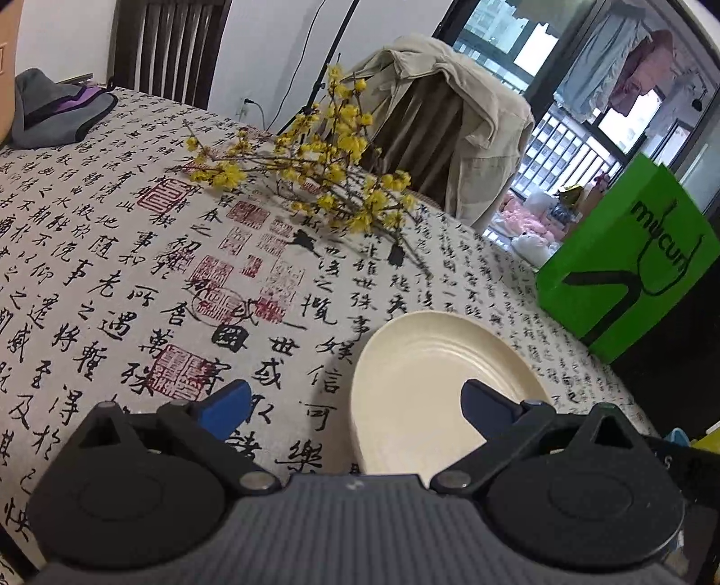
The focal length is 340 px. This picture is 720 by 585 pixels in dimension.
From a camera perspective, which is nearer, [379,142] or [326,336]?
[326,336]

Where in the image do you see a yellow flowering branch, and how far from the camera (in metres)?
(314,179), 0.344 metres

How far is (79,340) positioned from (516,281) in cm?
51.4

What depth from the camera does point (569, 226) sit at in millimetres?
3189

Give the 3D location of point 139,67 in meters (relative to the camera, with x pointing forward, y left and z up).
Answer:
(0.508, 0.496, 0.533)

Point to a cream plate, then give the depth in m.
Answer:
(431, 373), 0.274 m

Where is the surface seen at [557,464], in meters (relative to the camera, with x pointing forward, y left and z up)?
(0.056, -0.043, -0.035)

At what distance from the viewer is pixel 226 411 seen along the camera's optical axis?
0.362 ft

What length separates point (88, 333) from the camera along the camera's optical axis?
0.556ft

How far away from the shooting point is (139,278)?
0.701ft

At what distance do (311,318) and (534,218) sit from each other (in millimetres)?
3584

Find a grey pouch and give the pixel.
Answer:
(54, 112)

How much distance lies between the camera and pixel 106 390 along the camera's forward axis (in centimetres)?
15.5

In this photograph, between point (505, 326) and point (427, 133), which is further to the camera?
point (427, 133)

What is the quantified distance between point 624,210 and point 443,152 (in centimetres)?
77.0

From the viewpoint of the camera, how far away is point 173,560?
1.33 inches

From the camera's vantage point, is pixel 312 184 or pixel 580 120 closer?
pixel 312 184

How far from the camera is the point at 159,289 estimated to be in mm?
217

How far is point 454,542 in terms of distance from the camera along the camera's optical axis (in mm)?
42

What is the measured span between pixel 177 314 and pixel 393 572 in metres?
0.220
